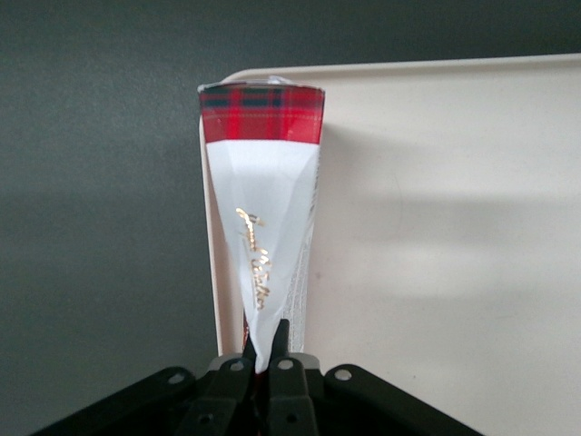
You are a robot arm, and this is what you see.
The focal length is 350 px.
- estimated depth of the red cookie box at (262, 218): 122 mm
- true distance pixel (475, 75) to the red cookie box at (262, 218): 166 mm
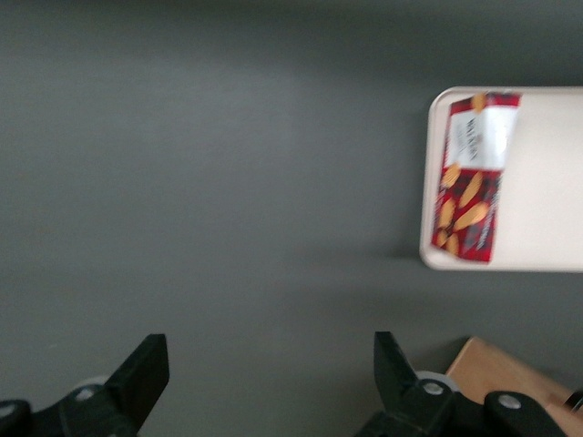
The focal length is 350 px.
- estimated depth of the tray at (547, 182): 518 mm
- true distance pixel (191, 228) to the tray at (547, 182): 536 mm
